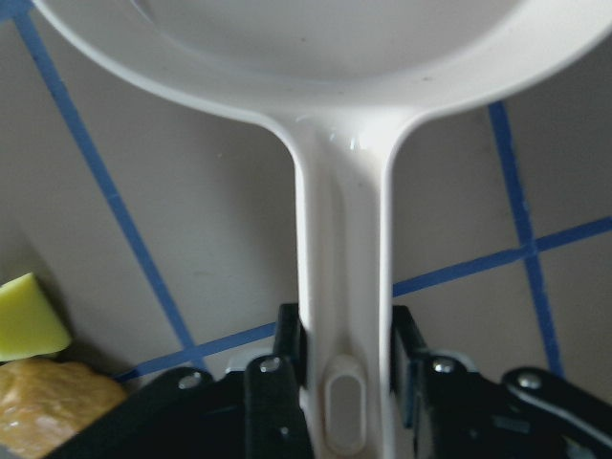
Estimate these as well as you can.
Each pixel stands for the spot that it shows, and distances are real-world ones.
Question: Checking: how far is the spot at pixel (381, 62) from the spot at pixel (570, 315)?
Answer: 8.8 inches.

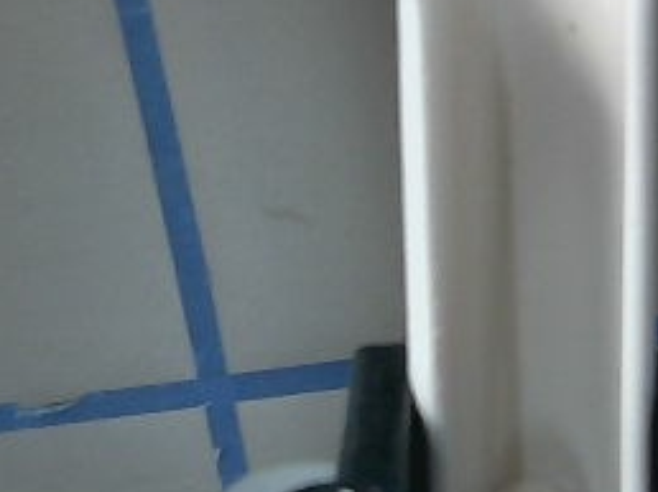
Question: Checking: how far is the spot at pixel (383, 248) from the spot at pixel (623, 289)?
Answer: 8.0 inches.

